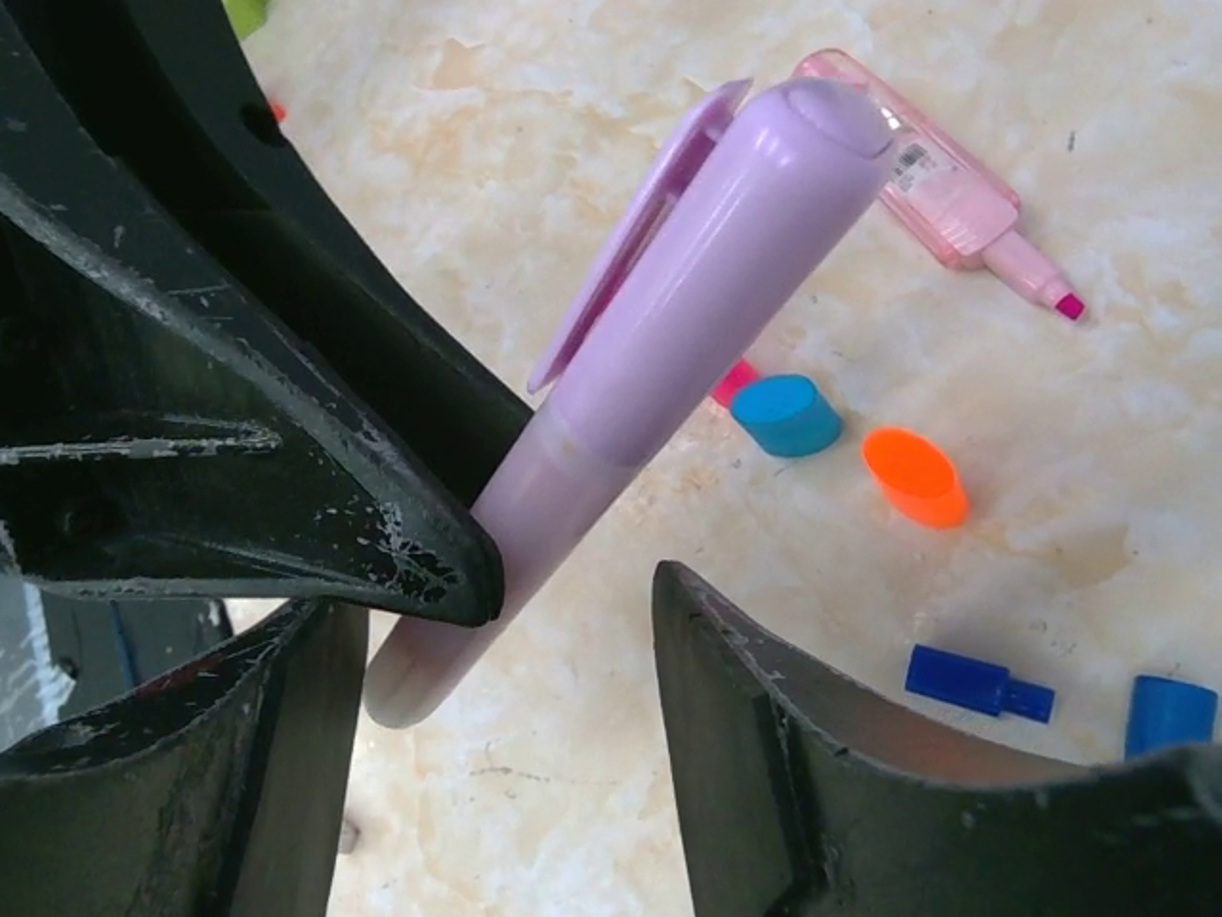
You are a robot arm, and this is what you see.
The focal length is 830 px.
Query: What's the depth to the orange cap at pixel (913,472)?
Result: Looks like 8.4 inches.
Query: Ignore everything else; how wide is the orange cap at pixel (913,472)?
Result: Roughly 0.7 inches.
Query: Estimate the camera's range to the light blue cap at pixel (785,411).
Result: Maybe 9.3 inches.
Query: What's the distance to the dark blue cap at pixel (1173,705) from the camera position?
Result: 7.3 inches.
